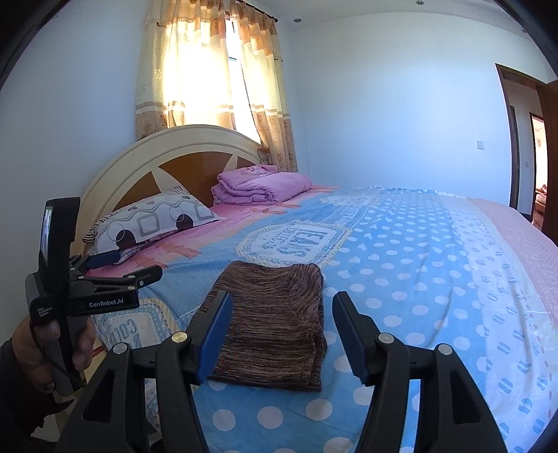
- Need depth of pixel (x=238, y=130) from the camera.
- about 1.4 m
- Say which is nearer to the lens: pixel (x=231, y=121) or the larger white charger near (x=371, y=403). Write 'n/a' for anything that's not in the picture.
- n/a
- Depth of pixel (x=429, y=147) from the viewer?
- about 1.7 m
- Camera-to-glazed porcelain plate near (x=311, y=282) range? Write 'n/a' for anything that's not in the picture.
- n/a
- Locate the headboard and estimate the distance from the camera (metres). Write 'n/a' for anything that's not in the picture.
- (x=174, y=147), 1.0 m
